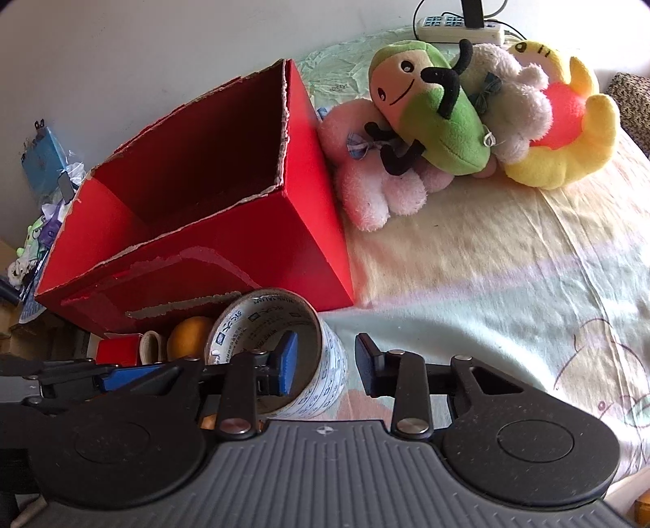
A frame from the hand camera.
Depth-wise, how much farther is the spot at [253, 151] than the spot at [550, 386]?
Answer: 17.3 cm more distance.
Depth of the spot at [145, 205] from the viewer?
Answer: 36.6 cm, roughly.
Check: the spot at [184, 68] nearer than 32 cm to camera? Yes or no?
Answer: no
